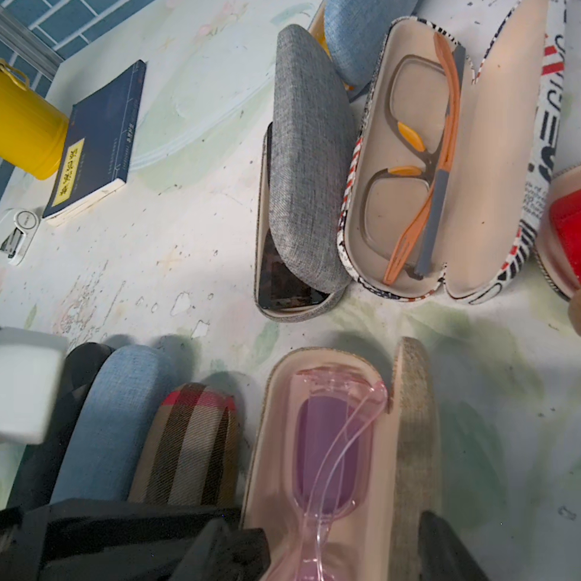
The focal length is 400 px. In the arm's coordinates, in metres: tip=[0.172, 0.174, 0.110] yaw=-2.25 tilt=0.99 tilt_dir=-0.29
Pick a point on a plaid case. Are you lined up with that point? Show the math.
Plaid case: at (192, 444)
Spot straight below the gripper: (386, 526)
Gap right in the image: about -0.125 m
Gap up in the image: about 0.032 m
Image right, in the arm's axes = (cos(yaw), sin(yaw)) = (cos(-2.25), sin(-2.25)) = (-0.628, -0.778)
Image up, in the arm's axes = (-sin(yaw), cos(yaw)) = (0.778, -0.628)
Move = gap right * image right + gap up * image up = -0.125 * (-0.628, -0.778) + 0.032 * (0.778, -0.628) = (0.103, 0.077) m
Goal = tip + move = (0.172, 0.174) + (0.103, 0.077) = (0.275, 0.251) m
Distance to move = sqrt(0.103^2 + 0.077^2) = 0.129 m
Lined up (within 0.02 m)? 0.129 >= 0.02, so no
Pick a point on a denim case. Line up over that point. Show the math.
Denim case: at (118, 418)
Spot straight below the gripper: (386, 526)
Gap right in the image: about -0.190 m
Gap up in the image: about 0.049 m
Image right, in the arm's axes = (cos(yaw), sin(yaw)) = (cos(-2.25), sin(-2.25)) = (-0.628, -0.778)
Image up, in the arm's axes = (-sin(yaw), cos(yaw)) = (0.778, -0.628)
Move = gap right * image right + gap up * image up = -0.190 * (-0.628, -0.778) + 0.049 * (0.778, -0.628) = (0.157, 0.117) m
Goal = tip + move = (0.172, 0.174) + (0.157, 0.117) = (0.329, 0.291) m
Distance to move = sqrt(0.157^2 + 0.117^2) = 0.196 m
Lined up already (within 0.02 m)? 0.196 >= 0.02, so no
